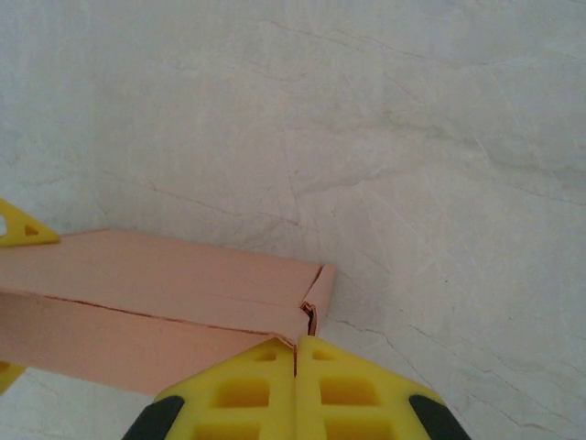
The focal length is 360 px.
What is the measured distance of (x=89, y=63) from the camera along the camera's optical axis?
0.243 metres

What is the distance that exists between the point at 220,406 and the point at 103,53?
0.834ft

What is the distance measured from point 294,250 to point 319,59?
11.7cm

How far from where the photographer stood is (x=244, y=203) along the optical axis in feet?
0.740

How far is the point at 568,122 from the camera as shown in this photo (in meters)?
0.194

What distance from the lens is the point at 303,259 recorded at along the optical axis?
0.219 meters

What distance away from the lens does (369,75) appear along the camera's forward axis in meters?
0.212

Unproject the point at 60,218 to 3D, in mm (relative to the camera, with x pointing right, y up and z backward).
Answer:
(-158, 2, -248)

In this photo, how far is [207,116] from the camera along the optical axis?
0.752ft

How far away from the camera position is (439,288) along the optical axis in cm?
20.6

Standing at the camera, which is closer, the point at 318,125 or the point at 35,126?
the point at 318,125

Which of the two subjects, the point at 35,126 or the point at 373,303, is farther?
the point at 35,126

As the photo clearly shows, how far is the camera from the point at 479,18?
0.202m

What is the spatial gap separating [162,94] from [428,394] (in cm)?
23.2

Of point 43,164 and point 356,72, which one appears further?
point 43,164

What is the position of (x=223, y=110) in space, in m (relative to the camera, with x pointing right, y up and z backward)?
(-0.041, 0.070, -0.227)

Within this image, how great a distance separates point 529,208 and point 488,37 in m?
0.099
